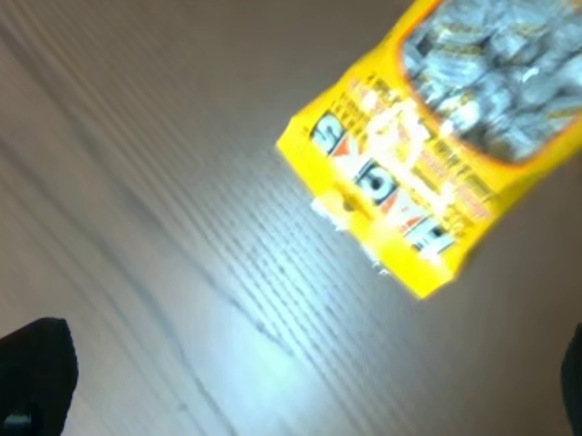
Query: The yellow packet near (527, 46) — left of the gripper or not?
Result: no
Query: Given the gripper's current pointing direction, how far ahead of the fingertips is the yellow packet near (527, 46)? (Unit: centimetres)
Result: About 15.4 centimeters.
